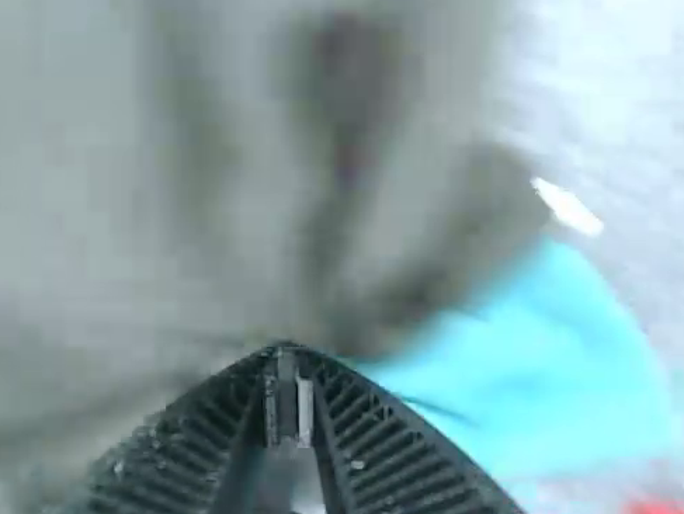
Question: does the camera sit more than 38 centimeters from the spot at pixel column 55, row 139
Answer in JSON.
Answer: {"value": false}

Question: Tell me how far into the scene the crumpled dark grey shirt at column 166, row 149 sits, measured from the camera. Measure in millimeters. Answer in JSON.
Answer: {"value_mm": 160}

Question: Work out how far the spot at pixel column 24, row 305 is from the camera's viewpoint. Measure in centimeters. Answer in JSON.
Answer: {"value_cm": 16.0}

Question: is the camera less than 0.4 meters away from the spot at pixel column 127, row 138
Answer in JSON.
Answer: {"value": true}

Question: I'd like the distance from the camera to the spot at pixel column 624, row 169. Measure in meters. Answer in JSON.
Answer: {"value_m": 0.177}

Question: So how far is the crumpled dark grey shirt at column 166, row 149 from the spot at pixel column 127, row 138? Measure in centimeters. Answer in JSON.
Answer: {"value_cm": 1.0}

